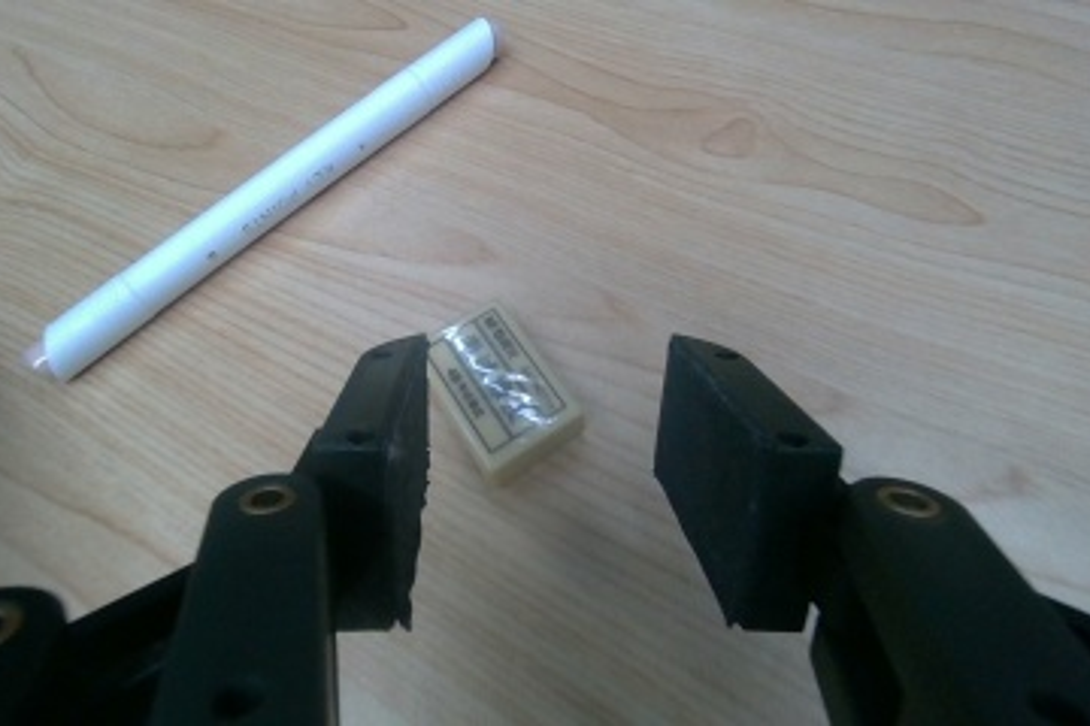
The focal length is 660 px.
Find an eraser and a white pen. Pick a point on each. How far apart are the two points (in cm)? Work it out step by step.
Eraser: pixel (507, 391), depth: about 13.0 cm
White pen: pixel (270, 195), depth: about 16.5 cm
Gap in the image plane: about 7.5 cm
Depth gap = 16.5 - 13.0 = 3.5 cm
Total distance = sqrt(gap in the image plane^2 + depth gap^2) = sqrt(7.5^2 + 3.5^2) = 8.3 cm
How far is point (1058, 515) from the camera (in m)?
0.12
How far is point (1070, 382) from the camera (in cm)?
12.9
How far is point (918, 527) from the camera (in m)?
0.06
